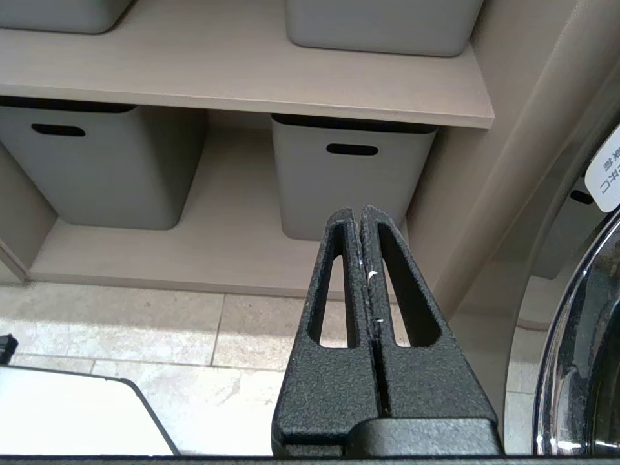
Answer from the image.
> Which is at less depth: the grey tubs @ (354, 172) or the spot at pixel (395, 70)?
spot at pixel (395, 70)
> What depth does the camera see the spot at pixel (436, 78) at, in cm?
54.5
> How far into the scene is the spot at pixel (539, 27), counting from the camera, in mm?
404
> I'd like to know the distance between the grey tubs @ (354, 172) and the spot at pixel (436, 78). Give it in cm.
22.0
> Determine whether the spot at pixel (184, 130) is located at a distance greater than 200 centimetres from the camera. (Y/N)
N
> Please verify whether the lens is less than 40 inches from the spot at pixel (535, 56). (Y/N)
Y
